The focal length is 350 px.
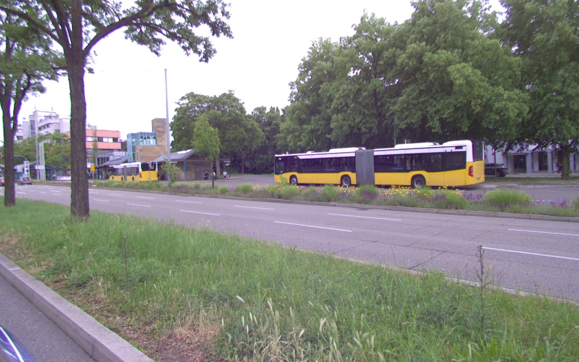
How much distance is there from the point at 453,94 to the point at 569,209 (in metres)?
15.0

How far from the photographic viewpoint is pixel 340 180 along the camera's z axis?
28.1m

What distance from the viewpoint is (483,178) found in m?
22.4

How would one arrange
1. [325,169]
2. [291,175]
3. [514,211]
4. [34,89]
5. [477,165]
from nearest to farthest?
[514,211], [34,89], [477,165], [325,169], [291,175]

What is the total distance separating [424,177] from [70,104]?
20.2 m

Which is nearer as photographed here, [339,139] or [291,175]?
[291,175]

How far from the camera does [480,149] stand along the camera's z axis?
71.6 ft

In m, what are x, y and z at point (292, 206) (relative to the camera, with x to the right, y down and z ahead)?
(0.15, 1.23, 17.37)

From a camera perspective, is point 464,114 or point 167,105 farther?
point 167,105

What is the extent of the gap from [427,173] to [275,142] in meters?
50.0

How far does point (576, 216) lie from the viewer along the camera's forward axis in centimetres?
1080

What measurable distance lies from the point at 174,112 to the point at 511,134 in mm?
40620

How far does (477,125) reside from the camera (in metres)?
26.6

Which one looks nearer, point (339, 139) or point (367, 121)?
point (367, 121)

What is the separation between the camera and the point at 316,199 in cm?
1814

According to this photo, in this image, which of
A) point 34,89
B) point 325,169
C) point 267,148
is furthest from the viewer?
point 267,148

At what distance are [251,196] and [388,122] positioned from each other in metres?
14.7

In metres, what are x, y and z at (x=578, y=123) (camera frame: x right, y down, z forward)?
(19.25, -3.71, 23.21)

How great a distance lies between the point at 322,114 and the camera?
34375 mm

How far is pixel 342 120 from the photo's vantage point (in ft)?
97.2

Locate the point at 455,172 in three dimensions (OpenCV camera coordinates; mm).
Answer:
(10266, -497, 21699)

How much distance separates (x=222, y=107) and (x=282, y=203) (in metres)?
32.6

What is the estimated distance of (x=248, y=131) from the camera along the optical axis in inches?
2085
